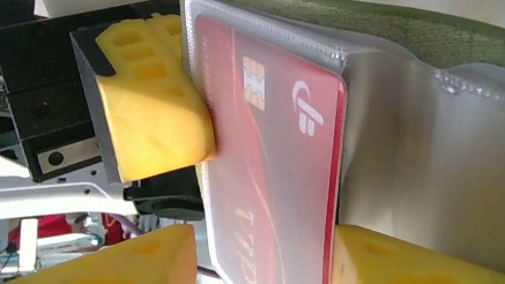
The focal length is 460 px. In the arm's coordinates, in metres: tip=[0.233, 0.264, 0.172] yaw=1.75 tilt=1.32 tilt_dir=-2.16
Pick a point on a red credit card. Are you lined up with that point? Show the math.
Red credit card: pixel (277, 152)
Spot straight below the gripper: right of the picture
Gap right in the picture ~ -0.003 m
Gap up in the picture ~ 0.021 m
Picture right, in the arm's axes = (cos(yaw), sin(yaw)) = (cos(1.75), sin(1.75)) = (-0.178, 0.984)
Picture up, in the arm's axes = (-sin(yaw), cos(yaw)) = (-0.984, -0.178)
Move = gap right * picture right + gap up * picture up = -0.003 * (-0.178, 0.984) + 0.021 * (-0.984, -0.178) = (-0.020, -0.007) m
Goal = tip + move = (0.233, 0.264) + (-0.020, -0.007) = (0.213, 0.257) m
Length of the move = sqrt((-0.020)**2 + (-0.007)**2) = 0.021 m
Lined up (within 0.02 m)? 0.021 >= 0.02, so no
